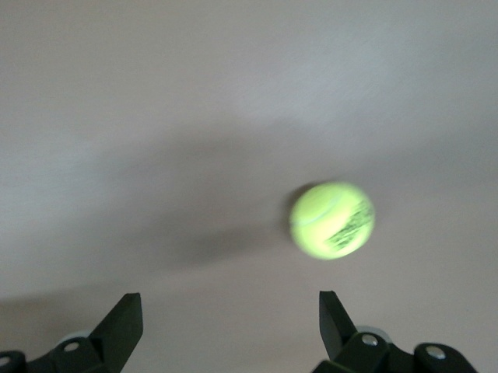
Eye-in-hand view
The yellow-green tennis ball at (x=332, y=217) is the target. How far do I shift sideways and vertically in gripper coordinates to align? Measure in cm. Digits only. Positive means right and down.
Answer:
[8.0, -2.5]
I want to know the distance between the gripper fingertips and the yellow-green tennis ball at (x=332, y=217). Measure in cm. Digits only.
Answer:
12.3
